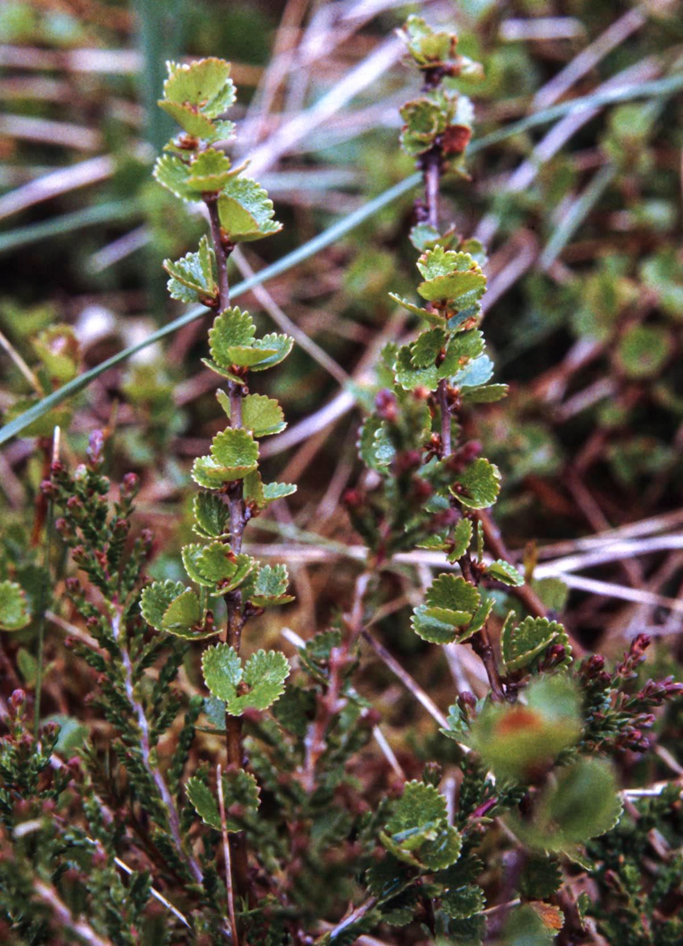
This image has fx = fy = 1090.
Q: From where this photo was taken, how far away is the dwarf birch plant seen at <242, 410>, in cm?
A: I'd estimate 18.7 cm.
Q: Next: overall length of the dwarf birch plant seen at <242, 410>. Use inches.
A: That's around 5.5 in.
